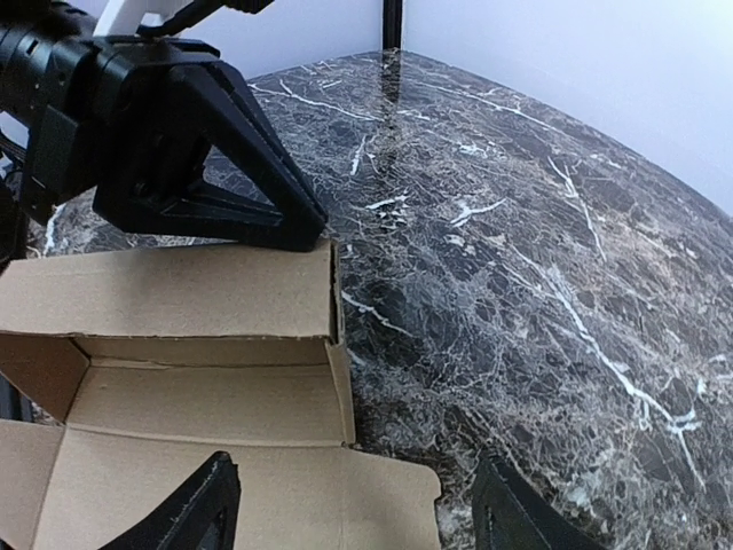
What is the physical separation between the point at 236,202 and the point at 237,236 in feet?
0.061

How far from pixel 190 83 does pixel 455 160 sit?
1.055 feet

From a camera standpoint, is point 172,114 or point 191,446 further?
point 191,446

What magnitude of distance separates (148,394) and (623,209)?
44.3 cm

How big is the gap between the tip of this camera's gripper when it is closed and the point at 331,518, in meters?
0.094

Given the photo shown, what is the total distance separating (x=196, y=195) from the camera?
0.496 feet

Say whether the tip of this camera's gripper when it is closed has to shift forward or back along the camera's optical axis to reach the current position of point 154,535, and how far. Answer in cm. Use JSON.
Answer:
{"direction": "back", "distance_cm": 3.8}

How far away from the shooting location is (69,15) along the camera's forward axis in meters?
0.100

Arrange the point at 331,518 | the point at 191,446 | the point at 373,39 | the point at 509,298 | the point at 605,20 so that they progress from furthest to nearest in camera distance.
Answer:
the point at 373,39
the point at 605,20
the point at 509,298
the point at 191,446
the point at 331,518

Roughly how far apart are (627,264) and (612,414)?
0.491 ft

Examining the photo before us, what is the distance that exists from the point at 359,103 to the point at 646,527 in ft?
1.738

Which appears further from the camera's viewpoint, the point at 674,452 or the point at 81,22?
the point at 674,452

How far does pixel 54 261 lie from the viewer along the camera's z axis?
0.500ft

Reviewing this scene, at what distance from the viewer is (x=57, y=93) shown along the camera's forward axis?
8.4 cm

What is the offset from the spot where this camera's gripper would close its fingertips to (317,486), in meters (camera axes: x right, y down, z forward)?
(-0.019, 0.051, 0.080)

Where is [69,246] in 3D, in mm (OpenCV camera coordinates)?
(-267, -27, 298)

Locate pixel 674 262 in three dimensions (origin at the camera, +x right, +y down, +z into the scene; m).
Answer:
(0.296, -0.012, 0.282)

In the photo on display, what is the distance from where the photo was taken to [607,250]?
29.3 cm

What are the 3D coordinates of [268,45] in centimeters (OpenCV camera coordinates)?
(-15.8, -41.9, 61.8)

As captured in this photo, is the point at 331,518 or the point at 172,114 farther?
the point at 331,518

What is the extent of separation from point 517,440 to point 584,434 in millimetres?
44

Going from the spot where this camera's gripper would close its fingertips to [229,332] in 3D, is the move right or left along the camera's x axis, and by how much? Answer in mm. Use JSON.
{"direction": "left", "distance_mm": 42}

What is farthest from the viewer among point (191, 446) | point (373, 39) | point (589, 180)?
point (373, 39)

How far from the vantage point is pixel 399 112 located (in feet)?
1.542

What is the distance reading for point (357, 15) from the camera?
0.685 m

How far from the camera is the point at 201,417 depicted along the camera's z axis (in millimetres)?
197

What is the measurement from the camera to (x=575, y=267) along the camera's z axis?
0.277 meters
